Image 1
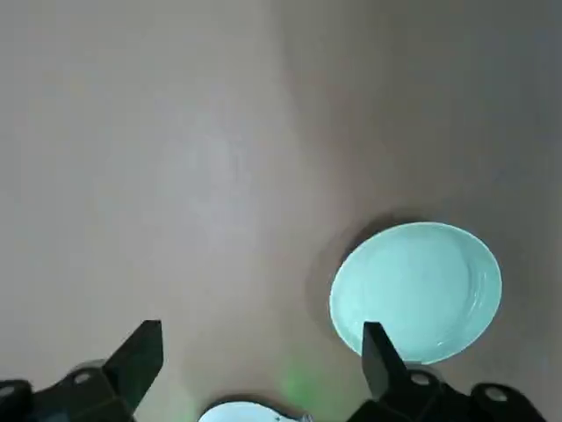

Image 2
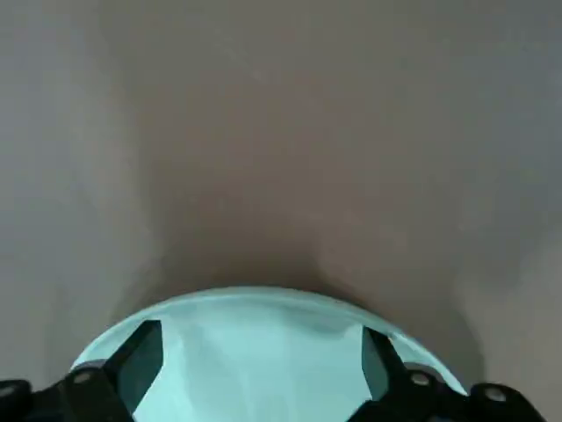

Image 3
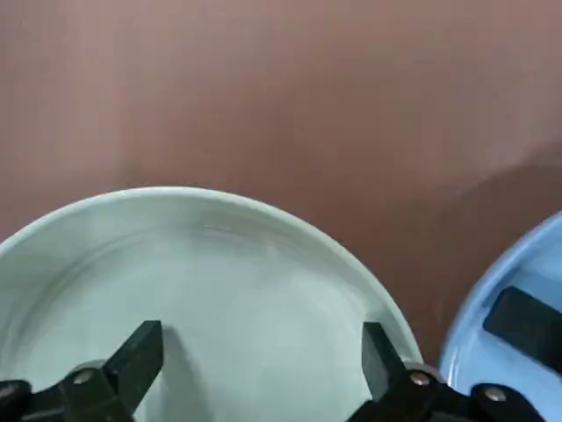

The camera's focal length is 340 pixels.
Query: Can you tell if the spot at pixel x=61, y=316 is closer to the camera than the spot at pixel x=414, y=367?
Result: nope
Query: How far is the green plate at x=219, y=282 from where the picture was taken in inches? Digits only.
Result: 5.7
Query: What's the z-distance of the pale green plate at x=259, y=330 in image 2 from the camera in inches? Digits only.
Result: 6.0
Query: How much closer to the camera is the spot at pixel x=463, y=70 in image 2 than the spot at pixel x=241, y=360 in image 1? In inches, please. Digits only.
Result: 13.8
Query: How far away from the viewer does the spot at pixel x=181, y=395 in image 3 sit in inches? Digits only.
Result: 6.0
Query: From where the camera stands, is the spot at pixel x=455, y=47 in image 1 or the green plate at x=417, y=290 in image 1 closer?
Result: spot at pixel x=455, y=47 in image 1
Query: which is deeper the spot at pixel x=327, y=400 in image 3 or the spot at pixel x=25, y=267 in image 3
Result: spot at pixel x=327, y=400 in image 3
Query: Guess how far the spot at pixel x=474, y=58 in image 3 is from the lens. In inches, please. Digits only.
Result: 5.5
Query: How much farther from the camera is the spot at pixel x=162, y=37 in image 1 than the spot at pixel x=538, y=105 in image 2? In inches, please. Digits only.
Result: 8.3
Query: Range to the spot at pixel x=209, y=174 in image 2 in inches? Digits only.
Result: 5.1
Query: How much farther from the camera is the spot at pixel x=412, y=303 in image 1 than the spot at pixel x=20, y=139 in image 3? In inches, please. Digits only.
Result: 10.8
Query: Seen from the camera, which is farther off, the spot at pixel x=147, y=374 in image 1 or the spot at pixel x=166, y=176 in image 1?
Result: spot at pixel x=166, y=176 in image 1
